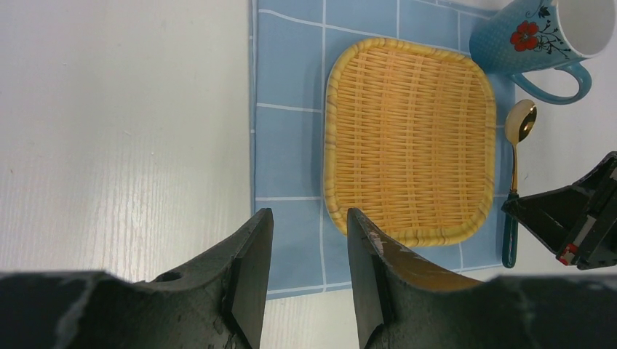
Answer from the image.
**Assuming x increases rightward, does the woven yellow square tray at [409, 159] have a smaller x-coordinate than the image's centre pixel? Return JSON.**
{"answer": "no"}

**Would the blue ceramic mug mostly fit inside a crop of the image's right half? Return JSON.**
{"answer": "yes"}

**If you covered the left half of this photo with your hand, would most of the woven yellow square tray at [409, 159] still be visible? Return JSON.**
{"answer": "yes"}

**Would panning the wrist camera slightly left bring the blue ceramic mug nearer the image centre? Return JSON.**
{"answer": "no"}

